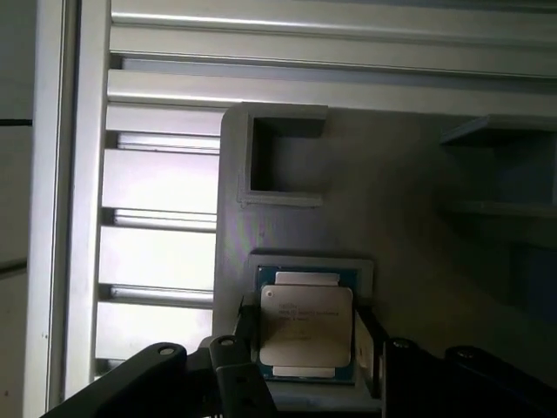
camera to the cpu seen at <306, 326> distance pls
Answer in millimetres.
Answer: That's 157 mm.
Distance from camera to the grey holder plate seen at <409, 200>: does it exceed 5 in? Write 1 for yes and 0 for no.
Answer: 1
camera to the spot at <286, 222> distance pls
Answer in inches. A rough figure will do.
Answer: The camera is 7 in from the spot at <286, 222>.
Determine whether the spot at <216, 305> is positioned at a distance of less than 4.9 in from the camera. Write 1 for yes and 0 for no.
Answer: 0
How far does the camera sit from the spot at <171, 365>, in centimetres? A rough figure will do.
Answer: Maybe 10 cm.
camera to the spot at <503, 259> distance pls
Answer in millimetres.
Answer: Around 168 mm.
